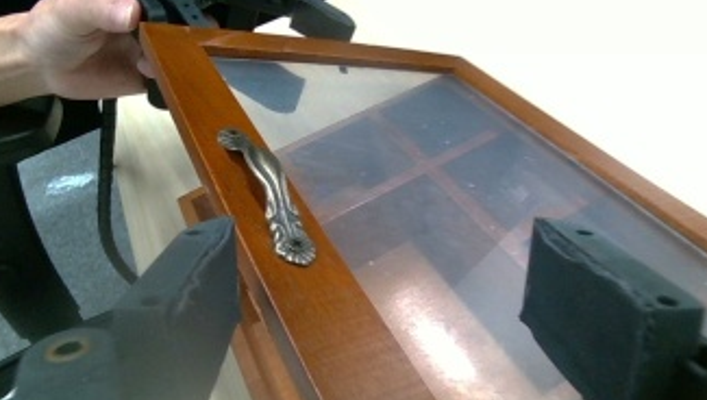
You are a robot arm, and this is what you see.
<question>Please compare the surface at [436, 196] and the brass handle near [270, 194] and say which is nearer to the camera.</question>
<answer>the brass handle near [270, 194]</answer>
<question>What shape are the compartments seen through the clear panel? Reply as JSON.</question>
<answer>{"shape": "rectangular"}</answer>
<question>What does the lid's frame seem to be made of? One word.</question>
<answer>Wood</answer>
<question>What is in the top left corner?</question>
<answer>It is a person's hand holding the corner of a framed lid.</answer>
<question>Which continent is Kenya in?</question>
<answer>Africa</answer>
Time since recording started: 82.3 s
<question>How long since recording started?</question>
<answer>82.3 seconds</answer>
